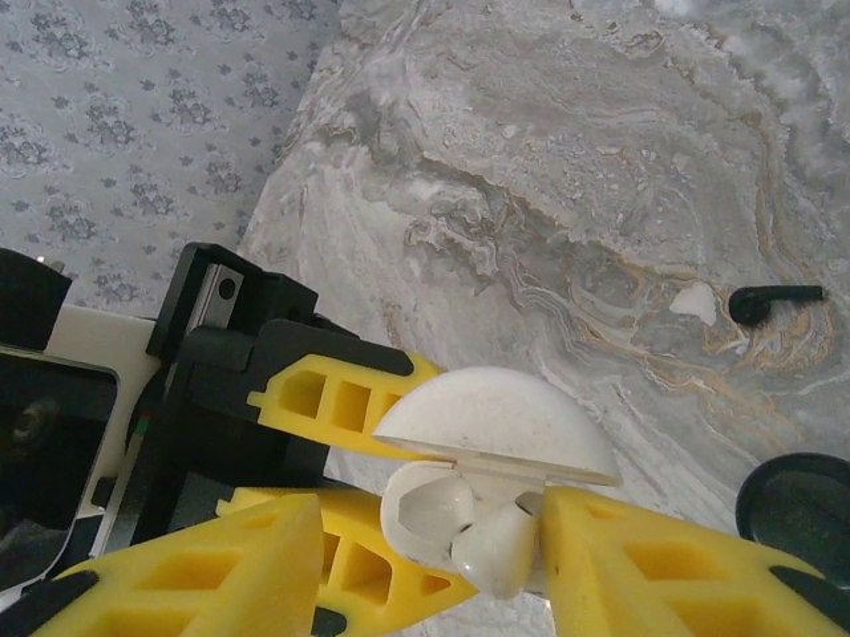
(1) On which side of the earbud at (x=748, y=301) do the gripper's jaws appear in the photo, left or right?
Solution: left
(2) Please indicate whether the gripper jaws are to the right or left of the lid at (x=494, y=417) in the image.
Solution: left
(3) In image coordinates, must the earbud move up or down to reach the lid?
Solution: down
